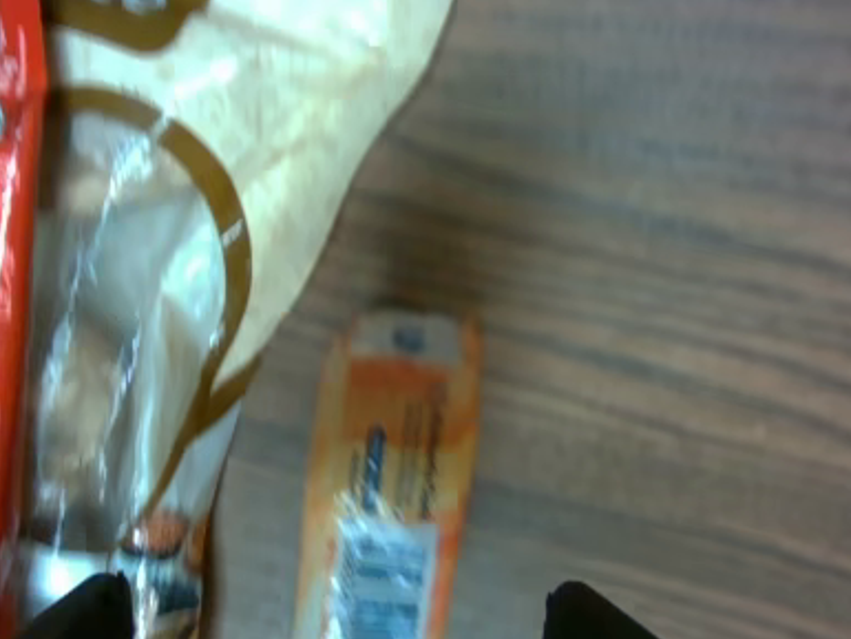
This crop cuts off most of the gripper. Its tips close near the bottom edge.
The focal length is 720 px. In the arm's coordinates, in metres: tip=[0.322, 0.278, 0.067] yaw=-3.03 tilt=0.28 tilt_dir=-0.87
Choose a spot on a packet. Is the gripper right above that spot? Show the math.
Packet: pixel (398, 401)
Spot straight below the gripper: (365, 547)
Offset right in the picture ~ 0.005 m
Offset up in the picture ~ 0.025 m
Picture right, in the arm's axes = (cos(yaw), sin(yaw)) = (cos(-3.03), sin(-3.03)) = (-0.994, -0.111)
Picture up, in the arm's axes = (-sin(yaw), cos(yaw)) = (0.111, -0.994)
Move = offset right * picture right + offset up * picture up = 0.005 * (-0.994, -0.111) + 0.025 * (0.111, -0.994) = (-0.002, -0.025) m
Target = tip + move = (0.322, 0.278) + (-0.002, -0.025) = (0.320, 0.253) m
Distance to move = sqrt((-0.002)**2 + (-0.025)**2) = 0.025 m
Lined up (within 0.02 m)? 0.025 >= 0.02, so no
